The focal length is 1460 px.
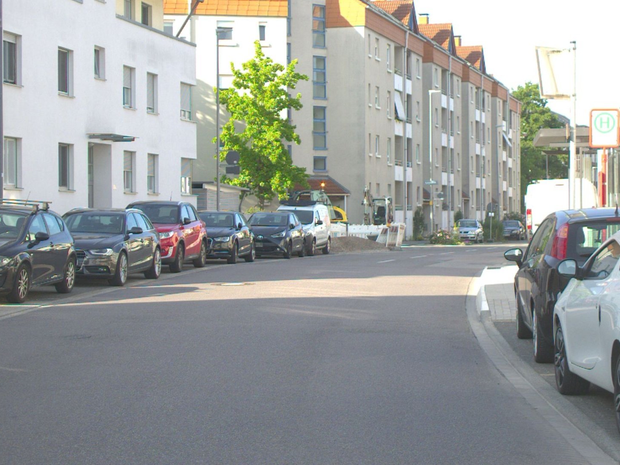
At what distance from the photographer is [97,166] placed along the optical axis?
4382 centimetres

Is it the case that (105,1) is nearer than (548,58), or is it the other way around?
(548,58)

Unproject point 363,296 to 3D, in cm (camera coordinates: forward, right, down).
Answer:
(2338, 86, 102)

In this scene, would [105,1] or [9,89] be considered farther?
[105,1]

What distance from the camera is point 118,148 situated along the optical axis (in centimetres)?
4603

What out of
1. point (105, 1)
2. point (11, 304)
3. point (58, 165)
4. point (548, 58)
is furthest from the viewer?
point (105, 1)

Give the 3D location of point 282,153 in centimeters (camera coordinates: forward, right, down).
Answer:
(7094, -135, -383)

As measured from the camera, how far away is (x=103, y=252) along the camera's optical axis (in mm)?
26731

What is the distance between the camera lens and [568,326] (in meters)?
12.0

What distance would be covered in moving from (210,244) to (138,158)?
13.6 m

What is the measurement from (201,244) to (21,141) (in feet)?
24.9

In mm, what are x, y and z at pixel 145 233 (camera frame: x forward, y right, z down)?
(28350, -3196, 19)

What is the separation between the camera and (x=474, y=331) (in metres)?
17.6

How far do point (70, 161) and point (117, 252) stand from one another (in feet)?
50.5

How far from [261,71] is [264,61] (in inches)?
21.8

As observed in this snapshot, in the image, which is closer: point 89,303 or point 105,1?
point 89,303

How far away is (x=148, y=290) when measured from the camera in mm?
25222

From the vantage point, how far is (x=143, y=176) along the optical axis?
48195 millimetres

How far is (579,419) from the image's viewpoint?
34.2 feet

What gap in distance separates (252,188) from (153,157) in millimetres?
14138

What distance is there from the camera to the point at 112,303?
21713 millimetres

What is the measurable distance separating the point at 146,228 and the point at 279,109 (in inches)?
1813

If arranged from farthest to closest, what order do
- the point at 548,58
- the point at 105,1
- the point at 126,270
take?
the point at 105,1, the point at 126,270, the point at 548,58
